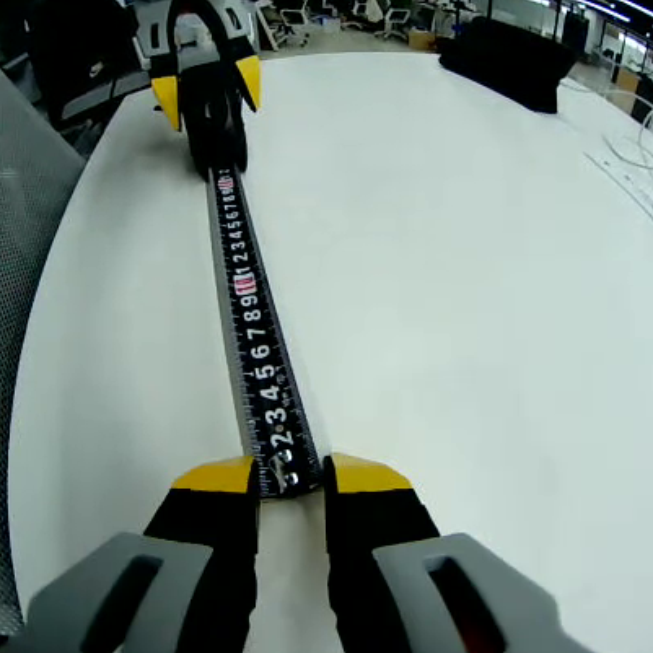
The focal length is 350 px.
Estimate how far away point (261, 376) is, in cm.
13.8
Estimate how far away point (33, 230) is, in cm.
25.0
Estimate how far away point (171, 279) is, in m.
0.20
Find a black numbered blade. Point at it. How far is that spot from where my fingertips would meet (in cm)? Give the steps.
Where the fingertips would meet: at (291, 452), depth ≈ 12.5 cm
Black numbered blade: at (266, 396), depth ≈ 13.3 cm
Ahead = object depth − fingertip depth = 13.3 − 12.5 = 0.8 cm
Right of the fingertips ≈ -1.0 cm
Down from the fingertips ≈ -2.1 cm
Straight-line distance = √(ahead² + right² + down²) = √(0.8² + (-1.0)² + (-2.1)²) = 2.5 cm
